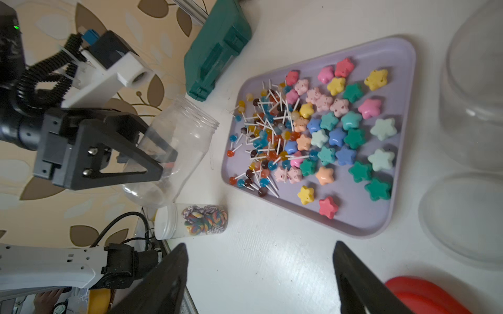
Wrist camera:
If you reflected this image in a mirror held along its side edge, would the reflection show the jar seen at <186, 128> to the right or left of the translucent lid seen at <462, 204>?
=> Right
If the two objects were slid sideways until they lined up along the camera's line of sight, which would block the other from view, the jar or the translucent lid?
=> The translucent lid
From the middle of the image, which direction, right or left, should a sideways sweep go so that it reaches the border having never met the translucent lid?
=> Left
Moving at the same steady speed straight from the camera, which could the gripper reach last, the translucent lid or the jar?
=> The jar
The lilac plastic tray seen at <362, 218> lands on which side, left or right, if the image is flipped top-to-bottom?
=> Right
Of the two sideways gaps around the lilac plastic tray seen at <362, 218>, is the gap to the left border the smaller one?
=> No
